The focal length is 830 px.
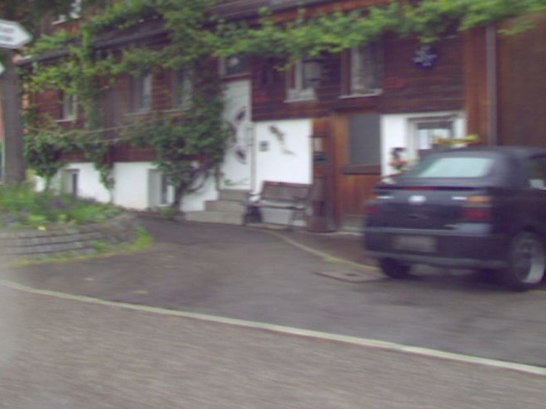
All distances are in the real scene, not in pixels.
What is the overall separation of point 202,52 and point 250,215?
314cm

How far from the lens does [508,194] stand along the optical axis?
763 cm

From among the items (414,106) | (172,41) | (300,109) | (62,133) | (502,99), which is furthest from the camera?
(62,133)

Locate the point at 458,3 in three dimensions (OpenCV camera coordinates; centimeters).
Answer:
(258, -274, 1160)

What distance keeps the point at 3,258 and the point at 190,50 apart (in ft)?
23.1

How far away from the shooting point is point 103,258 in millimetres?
10589

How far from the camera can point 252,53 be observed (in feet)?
48.8

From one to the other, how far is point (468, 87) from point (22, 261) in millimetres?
6688

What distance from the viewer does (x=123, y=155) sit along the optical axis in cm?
1879

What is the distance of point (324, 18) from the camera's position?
1320 cm

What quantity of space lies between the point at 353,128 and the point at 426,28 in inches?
104

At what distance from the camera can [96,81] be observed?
63.0ft

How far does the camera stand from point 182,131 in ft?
53.4

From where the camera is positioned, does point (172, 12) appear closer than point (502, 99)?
No

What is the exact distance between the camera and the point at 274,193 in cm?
1523

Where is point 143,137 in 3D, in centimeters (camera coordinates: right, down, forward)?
(-274, -139, 1741)

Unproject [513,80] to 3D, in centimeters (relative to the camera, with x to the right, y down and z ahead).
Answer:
(345, -174, 1201)

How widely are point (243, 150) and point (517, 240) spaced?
8744 millimetres

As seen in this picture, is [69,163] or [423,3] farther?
[69,163]

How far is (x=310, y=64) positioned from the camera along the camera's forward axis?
1385 cm

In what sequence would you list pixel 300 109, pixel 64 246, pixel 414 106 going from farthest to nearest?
pixel 300 109, pixel 414 106, pixel 64 246

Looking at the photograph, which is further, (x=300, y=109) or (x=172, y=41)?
(x=172, y=41)

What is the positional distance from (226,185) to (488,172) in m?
9.13
